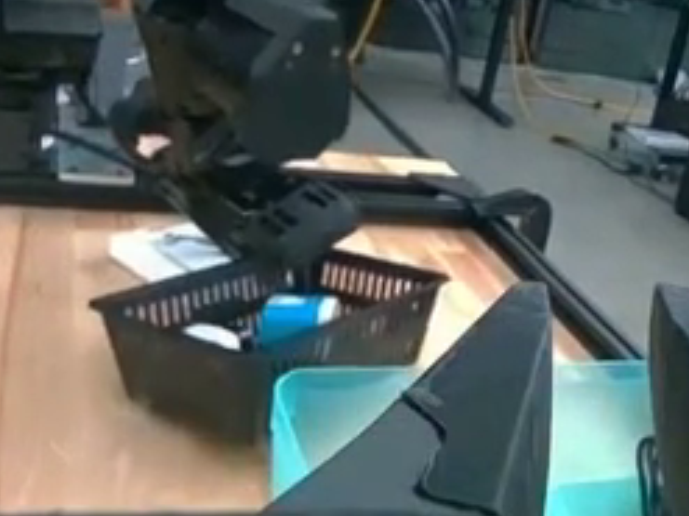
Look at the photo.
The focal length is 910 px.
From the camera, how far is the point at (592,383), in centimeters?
45.9 centimeters.
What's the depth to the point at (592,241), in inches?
124.2 inches.
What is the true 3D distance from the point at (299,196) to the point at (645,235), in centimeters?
298.8 centimeters.
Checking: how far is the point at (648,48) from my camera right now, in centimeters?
516.3 centimeters.
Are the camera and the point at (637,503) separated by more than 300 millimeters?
Yes.
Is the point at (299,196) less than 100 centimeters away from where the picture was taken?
Yes.
